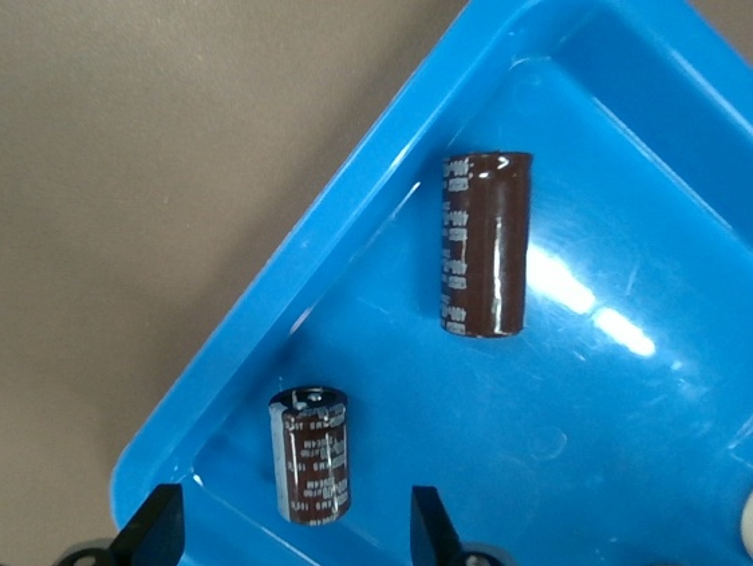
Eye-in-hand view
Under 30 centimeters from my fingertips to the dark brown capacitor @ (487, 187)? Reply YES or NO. YES
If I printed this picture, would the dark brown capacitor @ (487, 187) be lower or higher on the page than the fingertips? higher
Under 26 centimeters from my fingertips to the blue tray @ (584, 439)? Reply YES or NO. YES
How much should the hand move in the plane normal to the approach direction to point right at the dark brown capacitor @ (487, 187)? right: 6.1 centimeters / up: 10.7 centimeters
